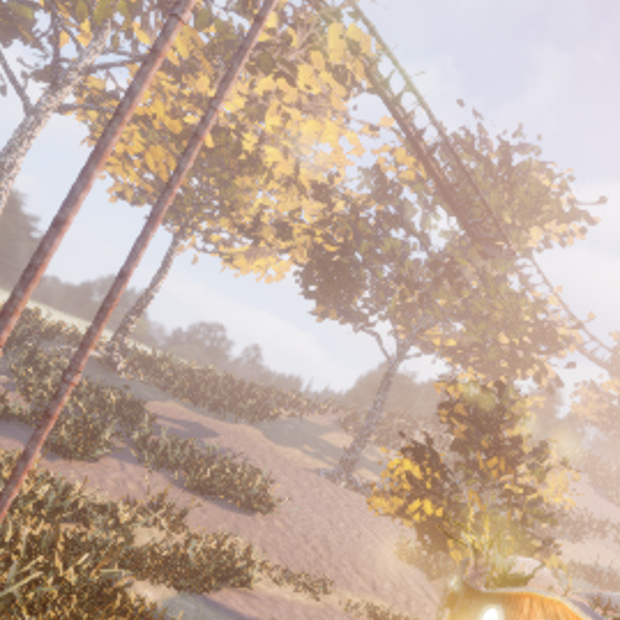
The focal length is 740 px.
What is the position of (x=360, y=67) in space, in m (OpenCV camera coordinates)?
(2.39, -10.12, 31.33)

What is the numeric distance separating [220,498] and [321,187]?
65.5 ft

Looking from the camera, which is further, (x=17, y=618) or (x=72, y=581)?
(x=72, y=581)

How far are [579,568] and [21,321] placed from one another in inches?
1256

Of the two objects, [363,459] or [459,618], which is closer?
[459,618]

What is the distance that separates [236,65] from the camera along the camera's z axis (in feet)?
34.6

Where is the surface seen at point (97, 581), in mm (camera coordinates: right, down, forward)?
(-3477, 4728, 13673)

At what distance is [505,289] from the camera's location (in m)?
33.7

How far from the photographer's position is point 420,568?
27.0m

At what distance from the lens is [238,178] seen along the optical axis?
42.1m

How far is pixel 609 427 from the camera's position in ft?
174

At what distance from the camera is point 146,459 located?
91.1ft

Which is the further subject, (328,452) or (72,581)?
(328,452)

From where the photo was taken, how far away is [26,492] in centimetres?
1884

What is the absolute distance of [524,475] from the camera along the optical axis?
1858 centimetres

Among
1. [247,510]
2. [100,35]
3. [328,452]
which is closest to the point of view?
[247,510]

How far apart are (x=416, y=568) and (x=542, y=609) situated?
24.3 metres

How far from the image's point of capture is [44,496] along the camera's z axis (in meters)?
18.6

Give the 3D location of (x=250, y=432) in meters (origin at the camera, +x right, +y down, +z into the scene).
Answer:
(-2.75, 6.53, 40.34)

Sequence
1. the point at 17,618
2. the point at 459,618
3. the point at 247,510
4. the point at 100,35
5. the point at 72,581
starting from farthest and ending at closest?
the point at 100,35, the point at 247,510, the point at 72,581, the point at 17,618, the point at 459,618

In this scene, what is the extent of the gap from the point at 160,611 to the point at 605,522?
1400 inches

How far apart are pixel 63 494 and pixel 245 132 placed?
26779 millimetres

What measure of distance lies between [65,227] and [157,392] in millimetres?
34290
